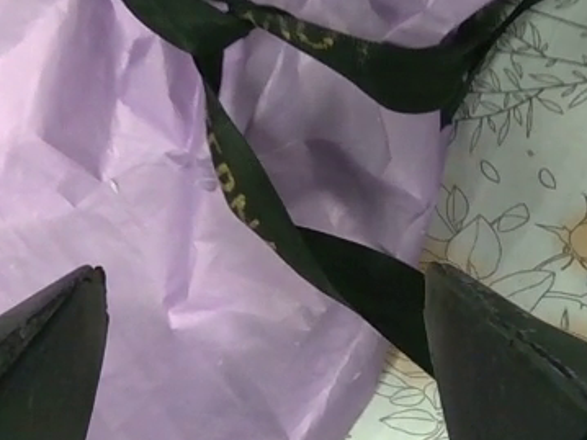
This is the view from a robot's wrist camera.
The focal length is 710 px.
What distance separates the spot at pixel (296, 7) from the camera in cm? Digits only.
17.1
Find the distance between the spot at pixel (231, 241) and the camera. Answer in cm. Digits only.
19.2
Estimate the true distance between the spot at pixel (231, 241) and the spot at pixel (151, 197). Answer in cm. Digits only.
4.6
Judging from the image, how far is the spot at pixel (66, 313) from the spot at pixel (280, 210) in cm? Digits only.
5.7
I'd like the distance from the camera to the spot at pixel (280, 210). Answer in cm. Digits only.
15.9
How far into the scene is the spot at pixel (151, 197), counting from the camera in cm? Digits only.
22.5
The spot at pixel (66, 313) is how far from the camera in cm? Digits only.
11.8
